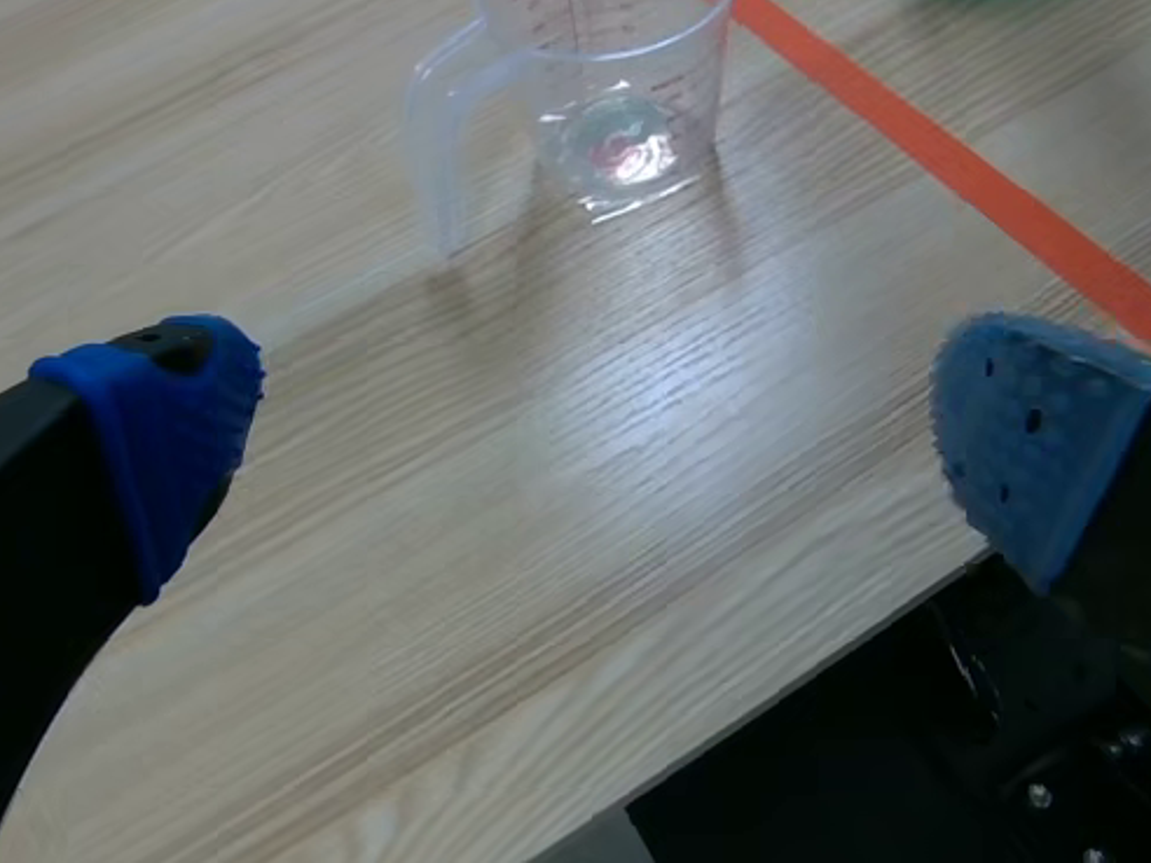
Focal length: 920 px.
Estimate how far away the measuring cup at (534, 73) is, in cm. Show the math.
Real size ≈ 11.0 cm
Opposite edges: (407, 104), (726, 27)
Size in pixels = √((726 - 407)² + (104 - 27)²) = 328 px
Depth = focal length × real size / size in pixels = 920 × 11.0 / 328 = 30.9 cm
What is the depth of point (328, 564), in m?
0.306
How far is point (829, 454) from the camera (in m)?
0.297
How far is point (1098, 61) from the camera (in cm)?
36.9
